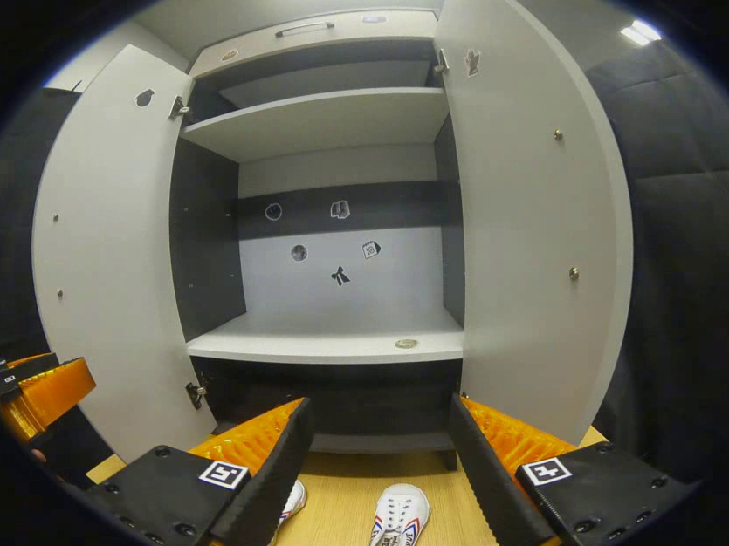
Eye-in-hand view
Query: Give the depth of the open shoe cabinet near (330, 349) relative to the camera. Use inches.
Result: Estimated at 15.0 in.
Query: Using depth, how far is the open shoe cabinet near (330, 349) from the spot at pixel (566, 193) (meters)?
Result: I get 0.355 m.
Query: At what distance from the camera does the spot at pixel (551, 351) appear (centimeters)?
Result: About 14.9 cm from the camera.
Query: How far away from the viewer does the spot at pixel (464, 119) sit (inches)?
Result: Around 11.0 in.
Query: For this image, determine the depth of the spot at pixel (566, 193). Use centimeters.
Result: 12.6 cm from the camera.
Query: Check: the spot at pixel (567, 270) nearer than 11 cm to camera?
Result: no
